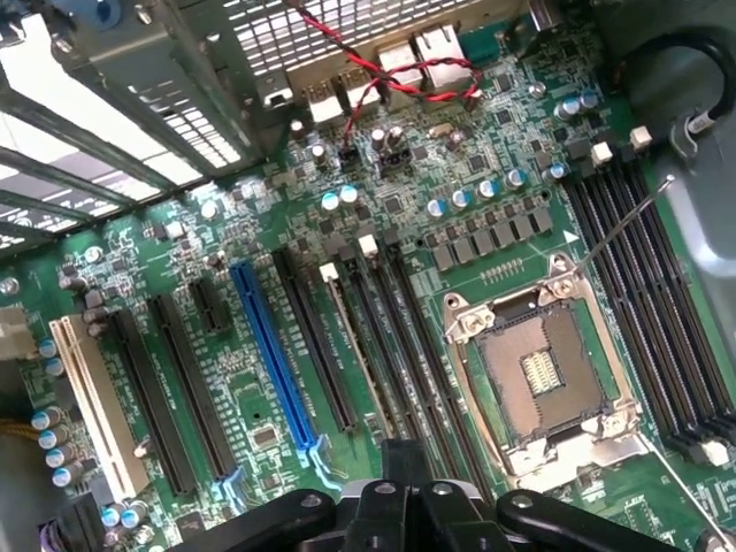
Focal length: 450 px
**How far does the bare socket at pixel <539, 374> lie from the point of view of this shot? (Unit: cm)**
The depth of the bare socket at pixel <539, 374> is 22.0 cm.

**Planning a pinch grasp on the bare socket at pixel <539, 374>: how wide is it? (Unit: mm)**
The width of the bare socket at pixel <539, 374> is 78 mm.

